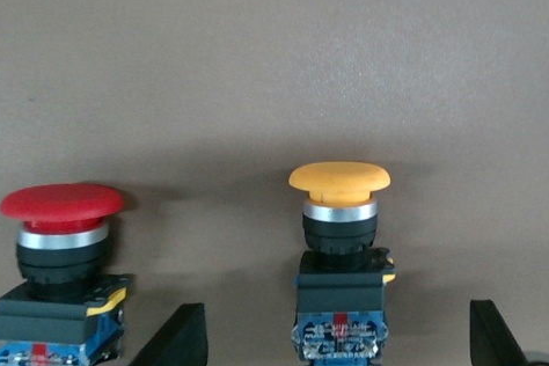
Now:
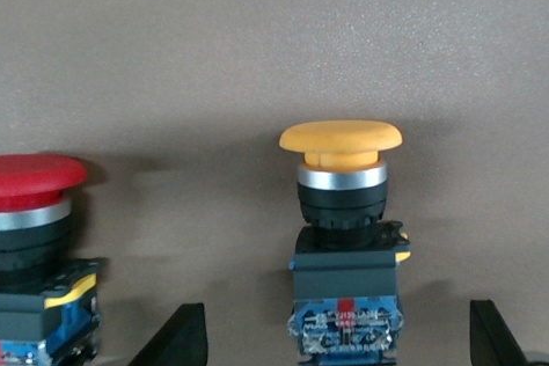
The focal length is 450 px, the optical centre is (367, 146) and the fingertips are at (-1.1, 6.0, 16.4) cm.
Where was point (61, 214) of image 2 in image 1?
[101, 237]
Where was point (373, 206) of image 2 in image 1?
[365, 236]
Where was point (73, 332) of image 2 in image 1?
[104, 338]
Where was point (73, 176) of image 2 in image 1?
[112, 205]
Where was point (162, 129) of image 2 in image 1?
[187, 164]
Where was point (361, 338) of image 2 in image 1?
[353, 347]
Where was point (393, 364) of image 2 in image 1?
out of view
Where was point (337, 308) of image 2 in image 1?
[333, 321]
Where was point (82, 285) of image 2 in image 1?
[116, 297]
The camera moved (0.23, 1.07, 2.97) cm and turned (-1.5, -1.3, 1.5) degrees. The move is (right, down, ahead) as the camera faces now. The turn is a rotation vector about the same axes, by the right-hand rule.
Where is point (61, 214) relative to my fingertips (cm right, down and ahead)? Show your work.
In image 1: (101, 237)
Lens distortion: small
Without the rotation = (101, 237) rotated by (1.5, 1.3, -1.5) degrees = (118, 230)
Parallax in x = 118 - 61 = 57 px
Pixels from centre = 118 - 367 = -249 px
Depth = (focal length × move right - pixels from centre × move ahead) / parallax = (450 × 0.23 - (-249) × 2.97) / 57 = (103.5 - (-739.53)) / 57 = 843.03 / 57 = 14.8 cm
Right of the camera ≈ -10.2 cm
Down from the camera ≈ 2.3 cm
From the fingertips = (right, down, depth) - fingertips = (-10.2, 2.3, 14.8) - (-1.1, 6.0, 16.4) = (-9.1, -3.7, -1.6) cm
If I closed now, would that point be between the fingertips? no
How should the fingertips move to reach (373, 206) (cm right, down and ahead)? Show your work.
In image 1: (365, 236)
Lens distortion: small
Without the rotation = (365, 236) rotated by (1.5, 1.3, -1.5) degrees = (377, 224)
Parallax in y = 224 - 206 = 18 px
Pixels from centre = 224 - 146 = 78 px
Depth = (focal length × move down - pixels from centre × move ahead) / parallax = (450 × 1.07 - 78 × 2.97) / 18 = (481.5 - 231.66) / 18 = 249.84 / 18 = 13.9 cm
Right of the camera = (x - centre x) × depth / focal length = (373 - 367) × 13.9 / 450 = 0.2 cm
Down from the camera = (y - centre y) × depth / focal length = (206 - 146) × 13.9 / 450 = 1.9 cm
From the fingertips = (right, down, depth) - fingertips = (0.2, 1.9, 13.9) - (-1.1, 6.0, 16.4) = (1.3, -4.1, -2.5) cm
If I closed now, would that point be between the fingertips? no
